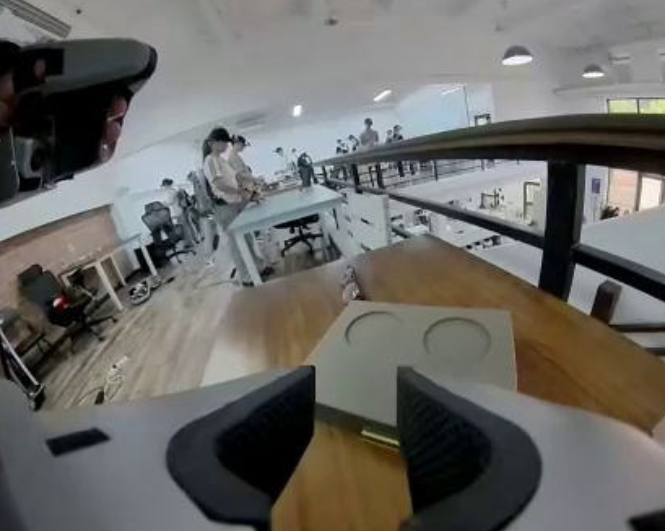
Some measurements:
the surface at (x=449, y=182) range from camera	492 centimetres.
the box at (x=415, y=353) range from camera	27 centimetres.
the surface at (x=239, y=319) range from camera	55 centimetres.
